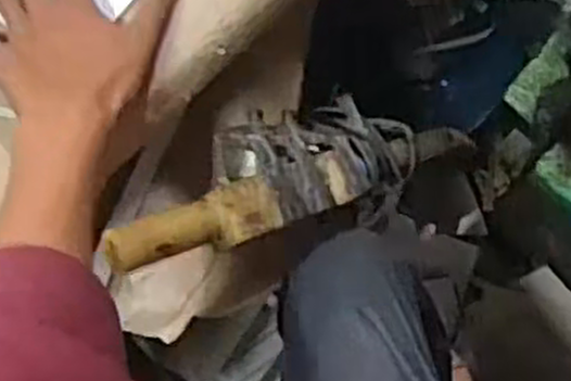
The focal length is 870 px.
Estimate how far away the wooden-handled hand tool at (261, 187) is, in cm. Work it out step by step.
Edge pixels: (97, 250), (471, 142)
Physical span across the line of sight: about 29.4 cm
Span in pixels = sqrt((471 - 97)^2 + (250 - 142)^2) = 389 px
Depth = focal length * physical span / span in pixels = 870 * 29.4 / 389 = 65.8 cm
